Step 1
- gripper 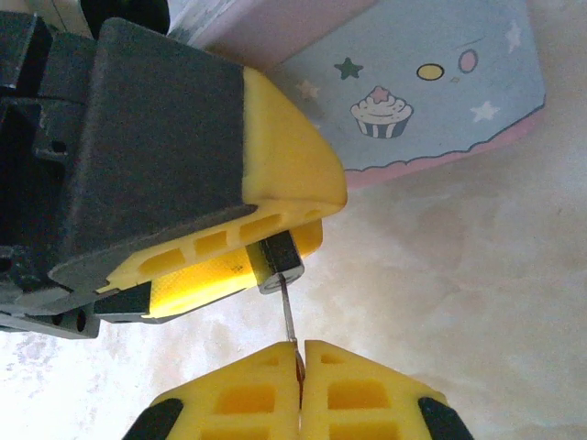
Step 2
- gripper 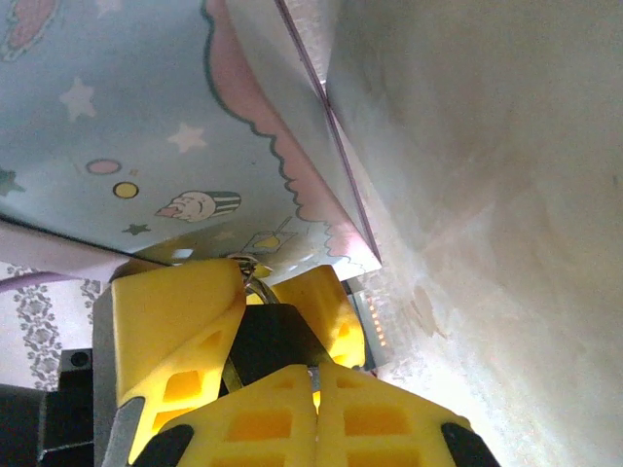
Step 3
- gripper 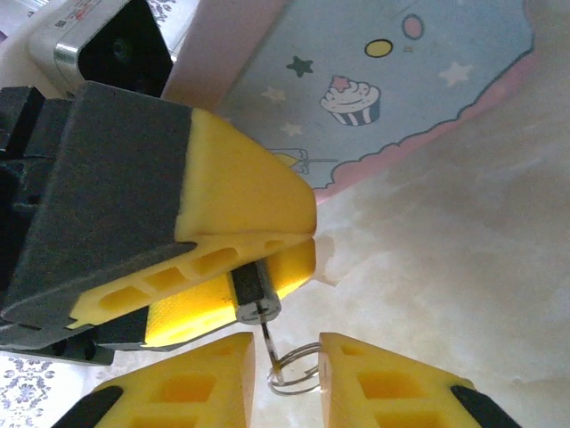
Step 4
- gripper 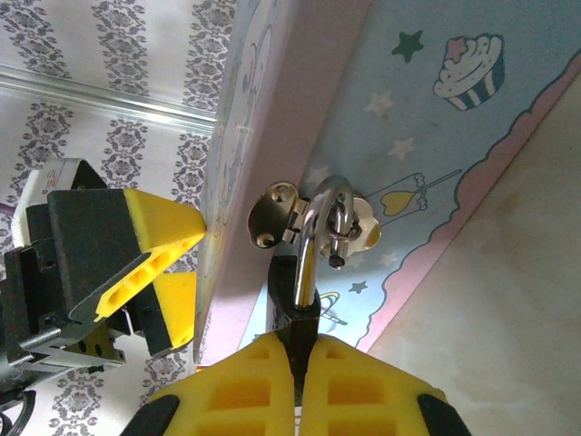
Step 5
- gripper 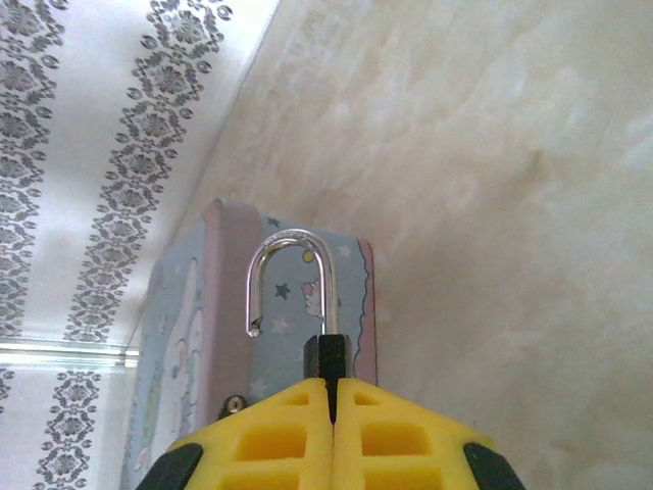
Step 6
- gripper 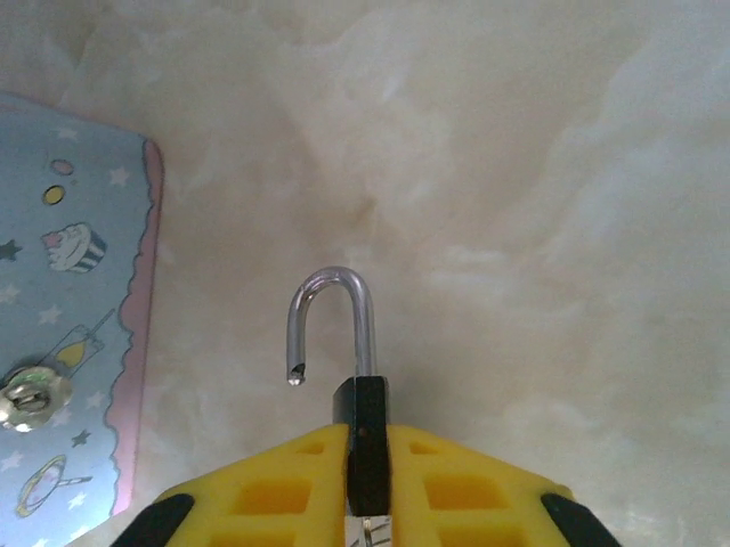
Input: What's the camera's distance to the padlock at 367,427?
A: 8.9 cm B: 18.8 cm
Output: A
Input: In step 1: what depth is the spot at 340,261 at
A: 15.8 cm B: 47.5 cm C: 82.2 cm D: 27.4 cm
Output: A
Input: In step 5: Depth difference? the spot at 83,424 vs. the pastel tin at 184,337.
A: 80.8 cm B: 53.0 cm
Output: B
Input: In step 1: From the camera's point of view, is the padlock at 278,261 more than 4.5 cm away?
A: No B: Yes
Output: B
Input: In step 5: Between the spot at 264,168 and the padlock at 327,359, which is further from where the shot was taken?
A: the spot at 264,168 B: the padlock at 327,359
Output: A
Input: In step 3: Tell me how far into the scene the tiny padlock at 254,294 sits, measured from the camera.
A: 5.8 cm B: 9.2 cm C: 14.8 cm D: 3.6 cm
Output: B
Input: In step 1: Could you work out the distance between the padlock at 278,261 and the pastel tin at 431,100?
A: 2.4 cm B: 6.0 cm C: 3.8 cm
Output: B
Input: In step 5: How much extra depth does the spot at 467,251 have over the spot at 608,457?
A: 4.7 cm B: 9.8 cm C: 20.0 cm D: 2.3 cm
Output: A
